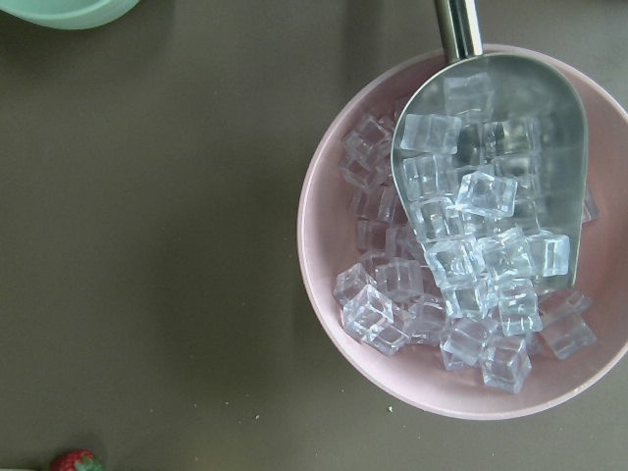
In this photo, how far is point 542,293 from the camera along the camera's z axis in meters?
0.264

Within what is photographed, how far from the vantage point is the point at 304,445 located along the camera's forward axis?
1.115 ft

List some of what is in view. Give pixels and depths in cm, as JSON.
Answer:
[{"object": "metal scoop", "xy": [530, 97], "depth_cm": 24.3}, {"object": "pink bowl", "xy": [412, 388], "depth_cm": 25.7}]

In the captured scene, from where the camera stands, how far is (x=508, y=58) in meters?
0.226

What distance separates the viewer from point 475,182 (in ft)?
0.796

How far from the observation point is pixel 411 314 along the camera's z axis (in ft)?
0.926

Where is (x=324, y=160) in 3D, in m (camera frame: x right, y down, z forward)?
(0.005, -0.041, 0.254)

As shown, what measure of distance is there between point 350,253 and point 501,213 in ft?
0.368

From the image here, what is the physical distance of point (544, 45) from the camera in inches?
13.44

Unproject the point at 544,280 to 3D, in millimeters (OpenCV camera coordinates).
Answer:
(130, 26, 258)

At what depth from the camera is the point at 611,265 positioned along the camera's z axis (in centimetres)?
27.6

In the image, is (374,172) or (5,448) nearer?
(374,172)

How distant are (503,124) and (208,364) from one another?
0.258m

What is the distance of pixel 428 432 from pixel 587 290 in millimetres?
154

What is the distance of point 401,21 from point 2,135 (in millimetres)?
308

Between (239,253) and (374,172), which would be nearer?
(374,172)

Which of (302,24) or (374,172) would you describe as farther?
(302,24)

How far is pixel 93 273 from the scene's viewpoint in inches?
13.22
